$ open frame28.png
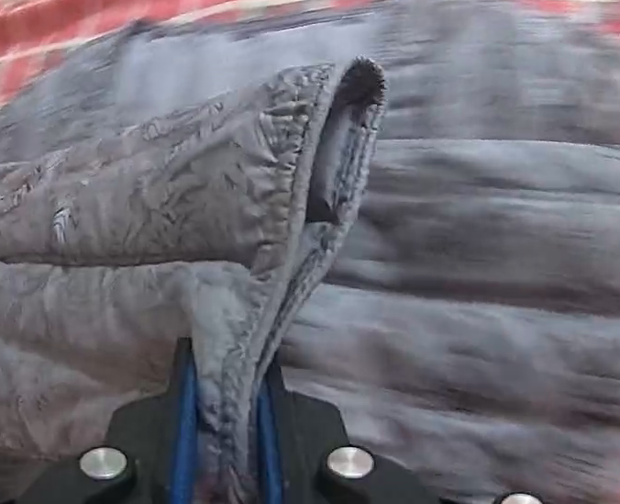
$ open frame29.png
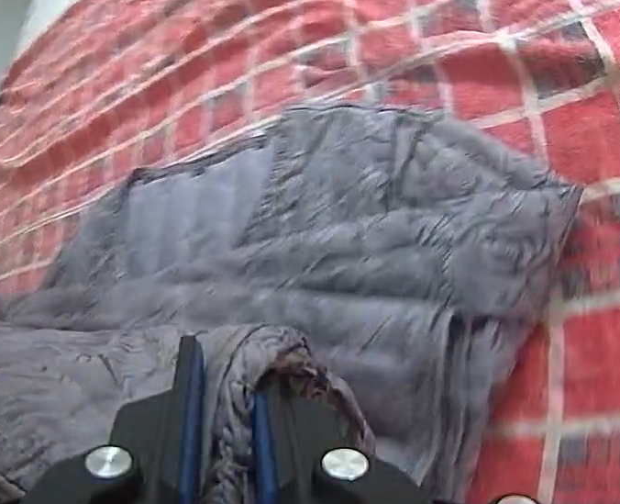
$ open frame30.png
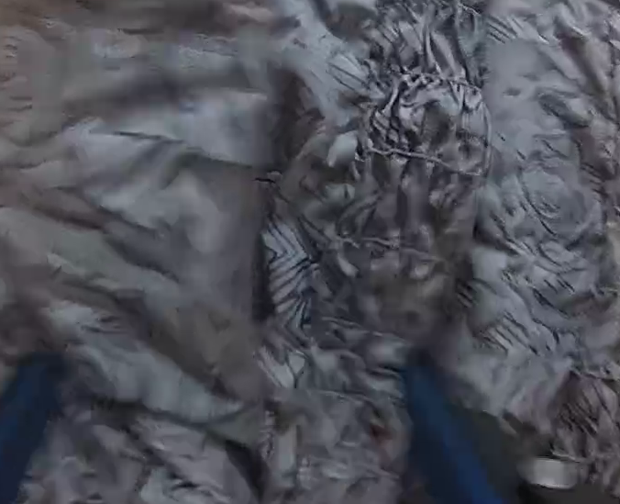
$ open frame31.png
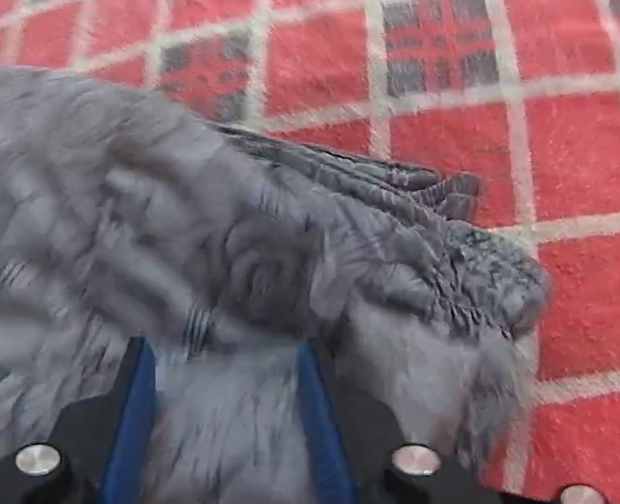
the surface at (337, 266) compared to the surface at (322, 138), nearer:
The surface at (337, 266).
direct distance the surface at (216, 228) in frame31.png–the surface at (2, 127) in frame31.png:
8.1 cm.
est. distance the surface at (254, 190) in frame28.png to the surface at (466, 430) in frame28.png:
12.1 cm.
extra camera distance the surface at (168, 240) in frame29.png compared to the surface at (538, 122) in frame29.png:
14.3 cm.
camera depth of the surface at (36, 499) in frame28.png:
6.6 cm.
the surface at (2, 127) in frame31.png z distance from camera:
15.0 cm.
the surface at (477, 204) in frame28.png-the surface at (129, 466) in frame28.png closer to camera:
The surface at (129, 466) in frame28.png.
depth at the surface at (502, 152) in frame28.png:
21.1 cm.
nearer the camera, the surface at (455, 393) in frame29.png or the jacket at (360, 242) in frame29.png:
The surface at (455, 393) in frame29.png.
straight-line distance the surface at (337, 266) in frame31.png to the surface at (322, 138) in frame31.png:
7.6 cm.
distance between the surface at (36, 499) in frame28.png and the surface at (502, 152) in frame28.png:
19.7 cm.
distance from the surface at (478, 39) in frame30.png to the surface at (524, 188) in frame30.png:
3.5 cm.
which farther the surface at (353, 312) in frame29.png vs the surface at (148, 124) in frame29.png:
The surface at (148, 124) in frame29.png.
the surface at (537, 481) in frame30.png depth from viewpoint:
8.0 cm.
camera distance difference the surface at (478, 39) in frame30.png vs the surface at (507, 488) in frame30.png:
4.0 cm.
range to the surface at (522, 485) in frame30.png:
8.0 cm.
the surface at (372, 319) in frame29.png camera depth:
23.9 cm.
